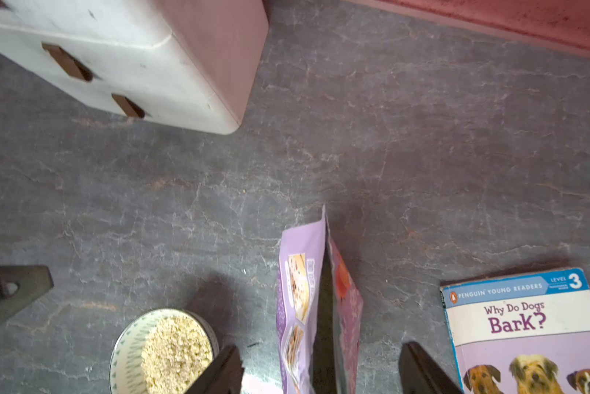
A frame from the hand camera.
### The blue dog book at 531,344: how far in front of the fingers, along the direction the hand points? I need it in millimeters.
130 millimeters

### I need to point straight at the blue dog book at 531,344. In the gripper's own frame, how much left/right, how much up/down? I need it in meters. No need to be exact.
0.24 meters to the right, then 0.16 meters down

